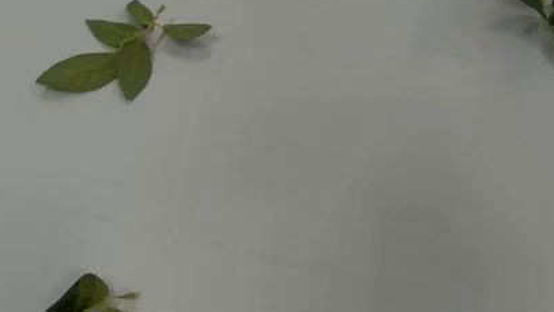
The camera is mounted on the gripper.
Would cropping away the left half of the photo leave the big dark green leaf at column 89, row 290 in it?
no
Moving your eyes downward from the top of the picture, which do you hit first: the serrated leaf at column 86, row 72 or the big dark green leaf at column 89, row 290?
the serrated leaf
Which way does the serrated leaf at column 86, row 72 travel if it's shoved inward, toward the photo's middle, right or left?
right
